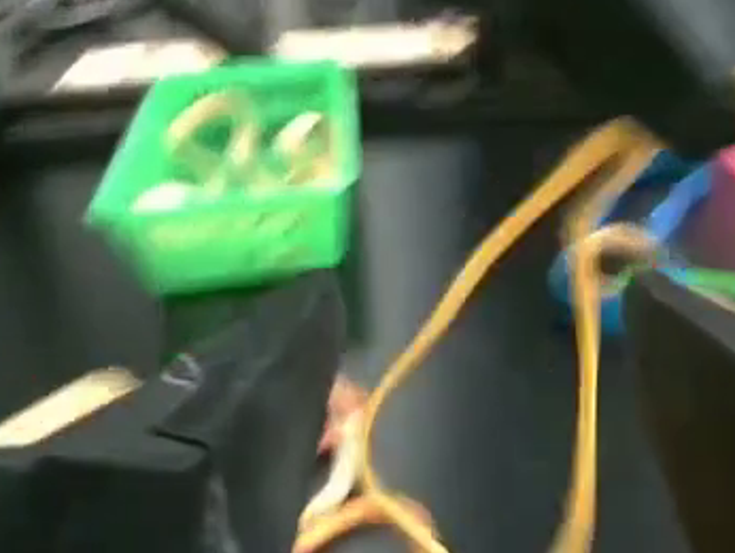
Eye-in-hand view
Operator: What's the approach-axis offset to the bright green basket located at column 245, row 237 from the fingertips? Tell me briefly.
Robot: 7.6 inches along the approach axis.
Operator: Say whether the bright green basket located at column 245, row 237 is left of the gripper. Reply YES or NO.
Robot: YES
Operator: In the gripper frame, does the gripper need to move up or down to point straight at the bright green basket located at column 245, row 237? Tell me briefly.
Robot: The gripper should go down.
